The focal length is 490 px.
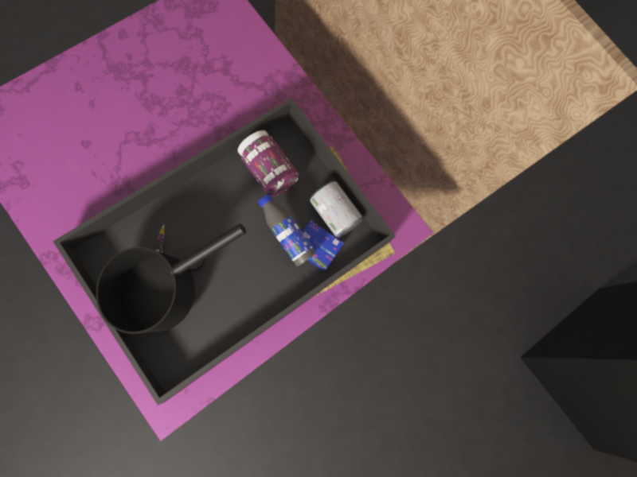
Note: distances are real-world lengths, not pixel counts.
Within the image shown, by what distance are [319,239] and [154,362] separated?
0.444 m

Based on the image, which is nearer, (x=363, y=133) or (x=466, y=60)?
(x=466, y=60)

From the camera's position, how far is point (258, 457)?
6.258 feet

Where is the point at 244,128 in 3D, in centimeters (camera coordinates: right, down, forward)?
(-16.7, -24.8, 111.1)

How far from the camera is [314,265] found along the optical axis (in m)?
1.130

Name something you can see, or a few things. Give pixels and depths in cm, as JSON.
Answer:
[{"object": "can", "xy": [336, 208], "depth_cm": 108.8}, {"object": "pot", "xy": [150, 286], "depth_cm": 106.3}, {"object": "box", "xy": [322, 245], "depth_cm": 111.5}, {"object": "jar", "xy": [267, 163], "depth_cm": 108.5}]

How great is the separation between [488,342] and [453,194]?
0.969 m

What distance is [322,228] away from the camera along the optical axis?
44.24 inches

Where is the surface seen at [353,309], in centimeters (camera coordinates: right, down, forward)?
(14.8, 29.9, 207.0)

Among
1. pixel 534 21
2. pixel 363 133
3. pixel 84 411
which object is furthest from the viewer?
pixel 84 411

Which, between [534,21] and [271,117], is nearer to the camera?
[534,21]

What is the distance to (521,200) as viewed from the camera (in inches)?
88.74

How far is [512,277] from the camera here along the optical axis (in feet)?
7.113

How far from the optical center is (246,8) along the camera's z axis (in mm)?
1267

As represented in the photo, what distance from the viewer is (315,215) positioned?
3.794ft

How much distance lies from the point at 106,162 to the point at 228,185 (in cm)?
28.5

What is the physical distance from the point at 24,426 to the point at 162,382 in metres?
1.192

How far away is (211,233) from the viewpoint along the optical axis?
1124mm
